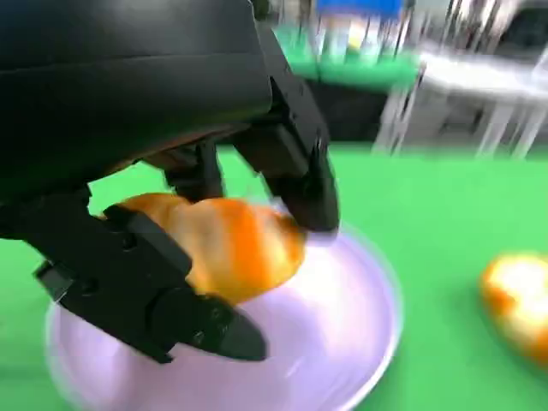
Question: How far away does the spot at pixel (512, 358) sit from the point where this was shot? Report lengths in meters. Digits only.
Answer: 0.199

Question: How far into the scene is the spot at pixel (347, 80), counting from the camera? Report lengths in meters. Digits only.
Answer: 0.860

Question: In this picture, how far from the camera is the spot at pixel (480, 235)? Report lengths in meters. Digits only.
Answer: 0.318

